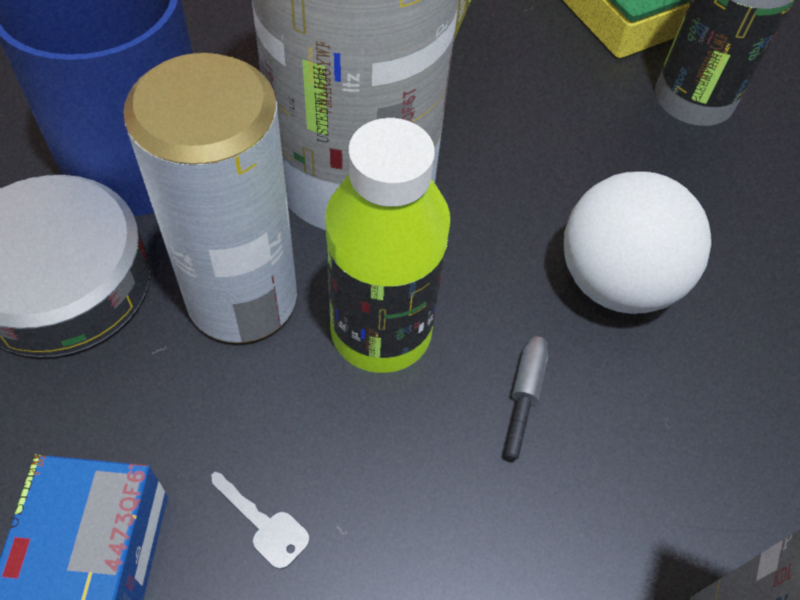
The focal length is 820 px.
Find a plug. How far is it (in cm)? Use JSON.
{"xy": [526, 391], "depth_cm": 36.8}
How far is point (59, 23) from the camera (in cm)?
39.9
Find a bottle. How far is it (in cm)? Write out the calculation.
Pixel: (385, 247)
Opposite edges: (326, 245), (445, 245)
Size in the image = 445 - 326 = 119 px
Actual size ≈ 4.6 cm
Depth = focal length · actual size / size in the image = 820 · 4.6 / 119 = 31.7 cm
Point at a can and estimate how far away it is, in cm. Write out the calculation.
Pixel: (217, 190)
Opposite edges: (157, 218), (283, 176)
Size in the image = √((283 - 157)² + (218 - 176)²) = 133 px
Actual size ≈ 5.1 cm
Depth = focal length · actual size / size in the image = 820 · 5.1 / 133 = 31.4 cm
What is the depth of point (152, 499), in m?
0.324
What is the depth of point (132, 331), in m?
0.388
